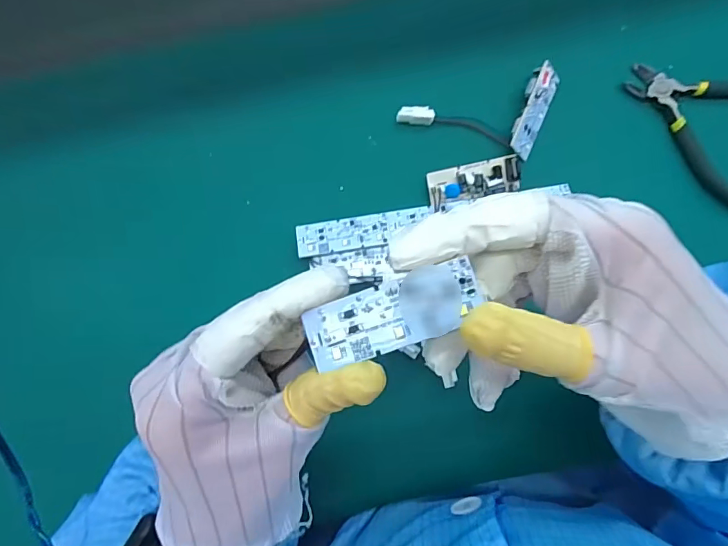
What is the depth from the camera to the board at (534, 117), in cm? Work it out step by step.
Edge pixels: (551, 64), (514, 153)
Real size across the view ~ 6.8 cm
Size in the image = sqrt((551 - 514)**2 + (153 - 64)**2) = 96 px
Focal length ~ 450 px
Depth = focal length * real size / size in the image = 450 * 6.8 / 96 = 31.9 cm
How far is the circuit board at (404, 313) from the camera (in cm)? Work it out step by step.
Edge pixels: (307, 342), (478, 286)
Real size across the view ~ 6.5 cm
Size in the image = sqrt((478 - 307)**2 + (342 - 286)**2) = 180 px
Depth = focal length * real size / size in the image = 450 * 6.5 / 180 = 16.2 cm
